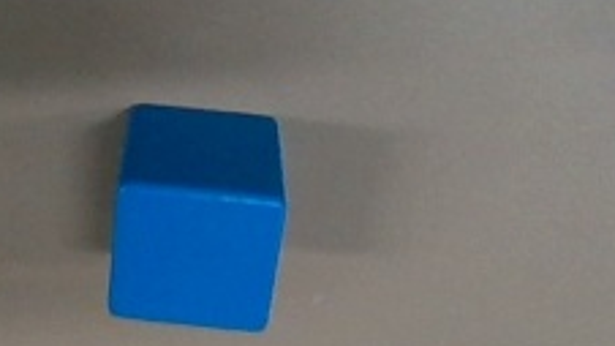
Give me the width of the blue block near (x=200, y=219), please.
My estimate is 5.0 cm.

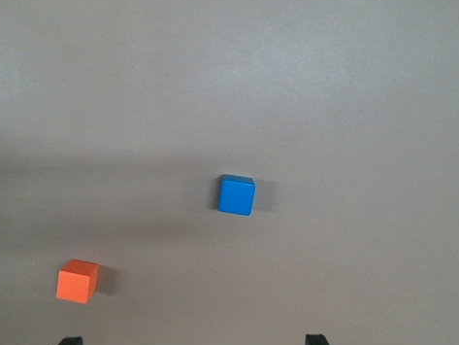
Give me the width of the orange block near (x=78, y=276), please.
My estimate is 5.7 cm.

